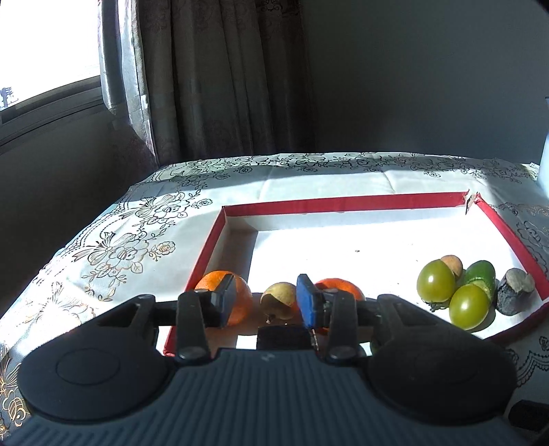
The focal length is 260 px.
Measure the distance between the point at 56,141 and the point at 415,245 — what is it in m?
0.802

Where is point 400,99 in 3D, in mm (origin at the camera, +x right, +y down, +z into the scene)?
(605, -533, 955)

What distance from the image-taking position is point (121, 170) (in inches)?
24.52

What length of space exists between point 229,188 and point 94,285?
9.97 inches

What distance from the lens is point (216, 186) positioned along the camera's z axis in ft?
1.382

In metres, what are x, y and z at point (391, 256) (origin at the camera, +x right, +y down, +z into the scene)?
(0.121, 0.038, 0.226)

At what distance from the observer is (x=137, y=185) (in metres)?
0.479

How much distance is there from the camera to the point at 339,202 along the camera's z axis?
0.273 metres

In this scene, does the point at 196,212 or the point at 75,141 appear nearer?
the point at 196,212

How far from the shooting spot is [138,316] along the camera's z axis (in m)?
0.077

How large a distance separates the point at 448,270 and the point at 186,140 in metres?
0.642

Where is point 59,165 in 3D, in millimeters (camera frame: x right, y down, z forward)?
(-563, -139, 510)

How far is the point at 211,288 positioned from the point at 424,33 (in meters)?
1.273

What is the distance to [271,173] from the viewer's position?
1.438 feet

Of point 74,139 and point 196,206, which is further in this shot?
point 74,139

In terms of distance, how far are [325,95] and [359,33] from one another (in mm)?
366

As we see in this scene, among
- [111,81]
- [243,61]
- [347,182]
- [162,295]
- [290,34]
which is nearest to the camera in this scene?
[162,295]

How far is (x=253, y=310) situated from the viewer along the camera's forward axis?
192 mm

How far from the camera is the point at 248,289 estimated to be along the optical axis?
182 millimetres

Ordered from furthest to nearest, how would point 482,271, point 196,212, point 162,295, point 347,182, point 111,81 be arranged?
point 111,81
point 347,182
point 196,212
point 162,295
point 482,271

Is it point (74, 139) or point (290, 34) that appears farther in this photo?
point (290, 34)

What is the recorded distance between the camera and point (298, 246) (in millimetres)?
258

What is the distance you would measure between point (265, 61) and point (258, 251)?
3.130 ft
